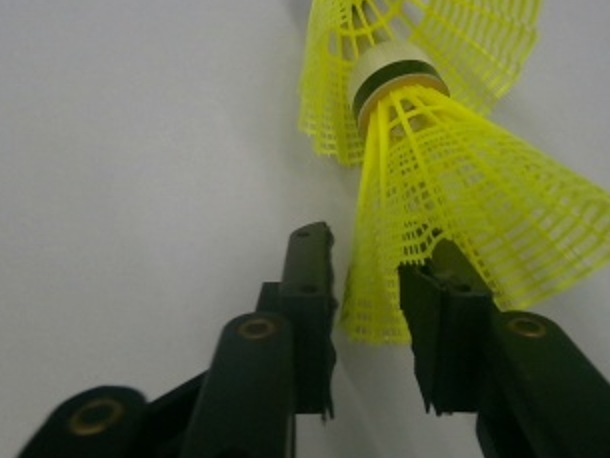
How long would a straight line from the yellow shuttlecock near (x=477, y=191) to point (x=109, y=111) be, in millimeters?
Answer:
They're about 115 millimeters apart.
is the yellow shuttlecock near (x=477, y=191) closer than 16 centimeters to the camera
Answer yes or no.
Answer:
yes
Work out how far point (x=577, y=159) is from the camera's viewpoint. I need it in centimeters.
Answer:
It's roughly 13.6 centimeters from the lens.
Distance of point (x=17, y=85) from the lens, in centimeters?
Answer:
14.3 centimeters, roughly.
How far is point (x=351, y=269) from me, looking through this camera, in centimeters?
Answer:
9.8 centimeters or so.
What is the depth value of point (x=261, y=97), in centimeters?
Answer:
14.2 centimeters, roughly.
